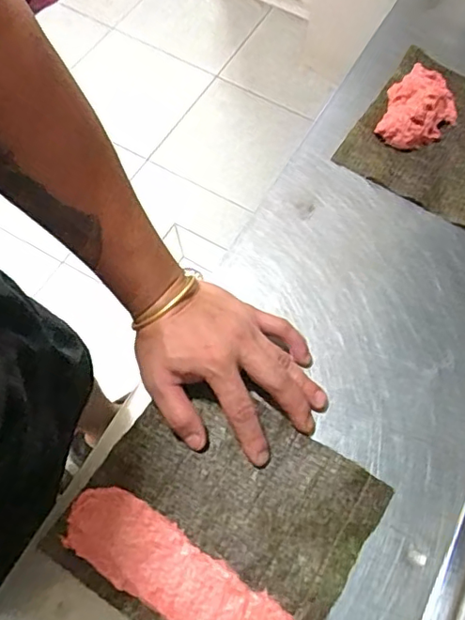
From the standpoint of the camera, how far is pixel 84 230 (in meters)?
0.394

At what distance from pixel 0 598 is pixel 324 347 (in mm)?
315

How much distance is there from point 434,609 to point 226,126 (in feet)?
4.896

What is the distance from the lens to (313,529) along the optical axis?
42.2 centimetres

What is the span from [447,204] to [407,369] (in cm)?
19.0

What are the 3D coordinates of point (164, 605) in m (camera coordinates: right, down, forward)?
(-0.047, 0.207, 0.389)

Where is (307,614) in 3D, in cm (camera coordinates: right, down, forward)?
(5.5, 22.0, 39.7)

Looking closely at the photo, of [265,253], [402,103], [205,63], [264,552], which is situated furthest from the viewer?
[205,63]

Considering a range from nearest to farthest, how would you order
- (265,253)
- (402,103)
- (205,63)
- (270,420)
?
(270,420)
(265,253)
(402,103)
(205,63)

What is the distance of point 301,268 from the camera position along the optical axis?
1.712ft

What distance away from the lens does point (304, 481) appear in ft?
1.424

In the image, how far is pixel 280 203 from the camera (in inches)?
21.71

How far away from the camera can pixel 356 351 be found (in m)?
0.487

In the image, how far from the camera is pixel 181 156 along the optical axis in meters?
1.609

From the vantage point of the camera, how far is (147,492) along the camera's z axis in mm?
430

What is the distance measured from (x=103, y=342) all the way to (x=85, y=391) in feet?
2.209

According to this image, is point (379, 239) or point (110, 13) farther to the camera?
point (110, 13)

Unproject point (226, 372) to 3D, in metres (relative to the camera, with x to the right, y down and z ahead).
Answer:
(-0.004, 0.048, 0.423)

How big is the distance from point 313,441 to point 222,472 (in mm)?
79

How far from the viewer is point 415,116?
0.571 metres

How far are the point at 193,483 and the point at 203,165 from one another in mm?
1294

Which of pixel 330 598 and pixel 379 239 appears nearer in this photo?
pixel 330 598

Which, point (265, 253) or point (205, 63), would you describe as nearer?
point (265, 253)
